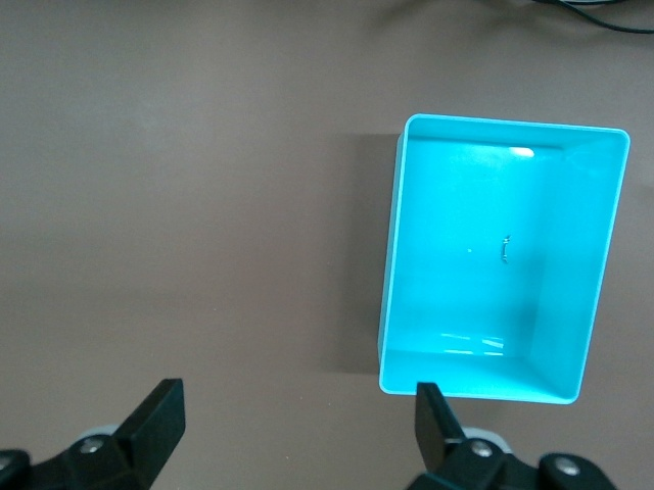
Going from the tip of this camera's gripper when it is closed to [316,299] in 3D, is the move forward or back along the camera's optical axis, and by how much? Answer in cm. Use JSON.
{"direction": "forward", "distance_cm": 38.8}

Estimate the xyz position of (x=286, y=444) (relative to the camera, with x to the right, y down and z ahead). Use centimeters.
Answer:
(-6.4, 29.8, 59.0)

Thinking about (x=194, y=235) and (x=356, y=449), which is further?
(x=356, y=449)

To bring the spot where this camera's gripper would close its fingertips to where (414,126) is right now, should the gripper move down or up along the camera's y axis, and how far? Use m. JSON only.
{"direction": "up", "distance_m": 0.198}

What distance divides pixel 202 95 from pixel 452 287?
41.9 centimetres

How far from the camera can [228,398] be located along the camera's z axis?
0.578 metres

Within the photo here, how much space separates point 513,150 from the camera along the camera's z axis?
51.6 cm

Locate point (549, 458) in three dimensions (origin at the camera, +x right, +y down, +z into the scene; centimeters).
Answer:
(5.6, 5.4, 9.9)

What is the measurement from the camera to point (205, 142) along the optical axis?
0.516 m

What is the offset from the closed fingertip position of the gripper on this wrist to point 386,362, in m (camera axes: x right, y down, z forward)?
(0.087, 0.096, 0.364)

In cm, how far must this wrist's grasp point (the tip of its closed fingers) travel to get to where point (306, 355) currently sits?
41.4

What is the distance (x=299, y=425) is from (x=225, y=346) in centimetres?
16.3

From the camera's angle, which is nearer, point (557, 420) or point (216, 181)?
point (216, 181)

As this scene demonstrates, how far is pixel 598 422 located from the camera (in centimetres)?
58.2

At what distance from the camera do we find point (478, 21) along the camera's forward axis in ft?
1.606

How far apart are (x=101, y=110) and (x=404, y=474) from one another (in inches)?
26.44

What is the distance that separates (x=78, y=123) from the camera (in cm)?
51.2

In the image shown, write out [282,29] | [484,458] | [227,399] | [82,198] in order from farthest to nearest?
[227,399], [82,198], [282,29], [484,458]

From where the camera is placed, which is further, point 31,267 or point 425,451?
point 31,267

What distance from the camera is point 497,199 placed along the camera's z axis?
1.726 ft

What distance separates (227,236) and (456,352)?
0.361m

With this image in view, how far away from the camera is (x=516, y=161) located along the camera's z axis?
0.518 m

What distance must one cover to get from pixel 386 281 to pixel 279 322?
0.547ft

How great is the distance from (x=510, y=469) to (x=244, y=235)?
47.1 centimetres

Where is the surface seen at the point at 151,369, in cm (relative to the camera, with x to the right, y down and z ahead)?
(-25.8, 17.8, 57.0)

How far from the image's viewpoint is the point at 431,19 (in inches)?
19.28

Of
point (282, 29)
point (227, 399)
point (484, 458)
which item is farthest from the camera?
point (227, 399)
